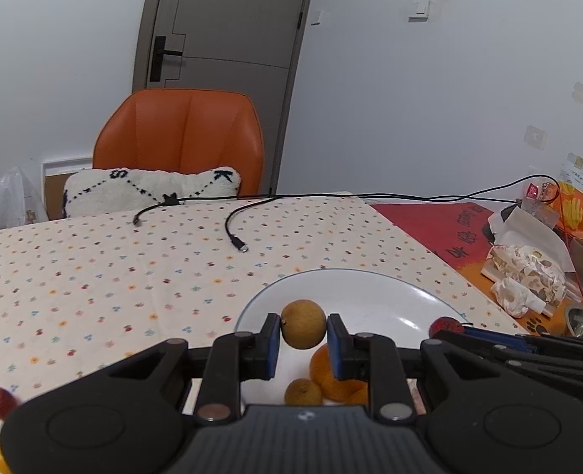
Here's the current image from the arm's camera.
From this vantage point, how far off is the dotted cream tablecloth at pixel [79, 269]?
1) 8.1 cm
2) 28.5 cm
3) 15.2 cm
2)
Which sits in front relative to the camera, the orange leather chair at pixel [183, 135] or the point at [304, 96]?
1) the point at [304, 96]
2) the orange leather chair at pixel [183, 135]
2)
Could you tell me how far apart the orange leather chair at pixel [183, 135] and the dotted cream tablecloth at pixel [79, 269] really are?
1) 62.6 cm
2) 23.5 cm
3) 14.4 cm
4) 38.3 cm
1)
